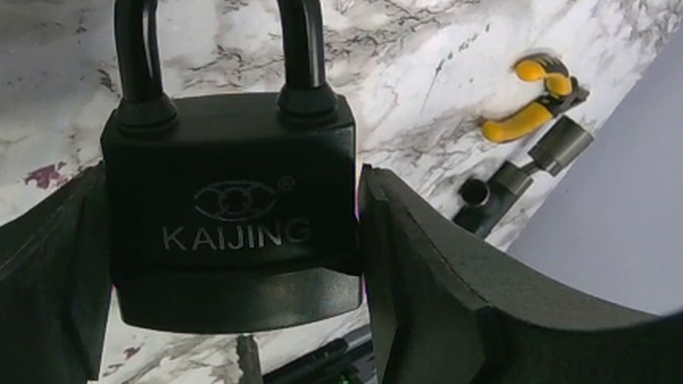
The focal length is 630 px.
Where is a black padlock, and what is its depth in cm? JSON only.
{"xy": [234, 184], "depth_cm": 12.3}
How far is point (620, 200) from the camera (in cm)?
63.2
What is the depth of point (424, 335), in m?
0.083
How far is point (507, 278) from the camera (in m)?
0.079
